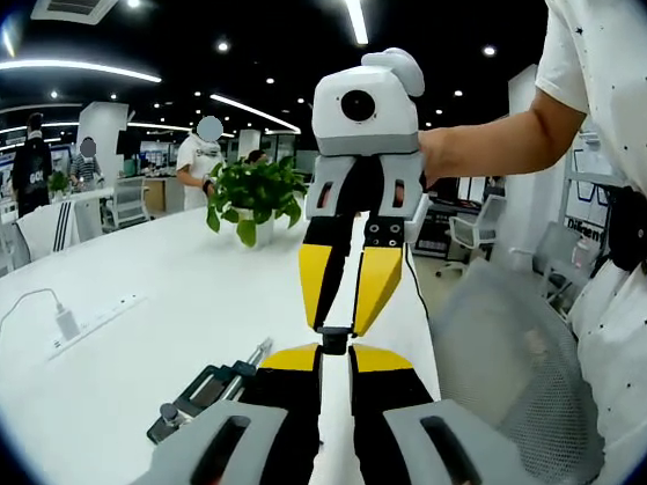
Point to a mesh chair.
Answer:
(517, 364)

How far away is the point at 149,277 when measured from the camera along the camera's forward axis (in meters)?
0.510

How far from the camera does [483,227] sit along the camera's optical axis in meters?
1.990

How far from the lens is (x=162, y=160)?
500.2 cm

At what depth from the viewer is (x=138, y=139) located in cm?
288.2

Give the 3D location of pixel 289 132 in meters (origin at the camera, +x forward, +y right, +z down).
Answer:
(5.436, -0.819, -2.638)

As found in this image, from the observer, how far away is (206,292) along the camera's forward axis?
1.620ft

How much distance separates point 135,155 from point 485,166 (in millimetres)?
4387

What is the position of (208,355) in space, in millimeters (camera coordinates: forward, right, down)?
(316, -176, 173)

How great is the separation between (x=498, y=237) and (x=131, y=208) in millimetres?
4211

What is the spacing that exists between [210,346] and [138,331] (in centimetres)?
14.9

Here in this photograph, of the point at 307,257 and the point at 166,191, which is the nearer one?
the point at 307,257

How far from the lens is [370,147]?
16.8 centimetres

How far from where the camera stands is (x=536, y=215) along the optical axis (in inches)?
58.78

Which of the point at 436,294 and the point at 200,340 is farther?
the point at 436,294

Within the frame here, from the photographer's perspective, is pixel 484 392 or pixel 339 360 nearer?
pixel 484 392

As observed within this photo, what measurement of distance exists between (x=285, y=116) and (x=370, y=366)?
610.3 centimetres

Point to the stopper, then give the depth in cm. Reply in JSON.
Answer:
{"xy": [335, 343], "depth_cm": 12.1}

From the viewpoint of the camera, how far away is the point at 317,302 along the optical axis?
0.128m
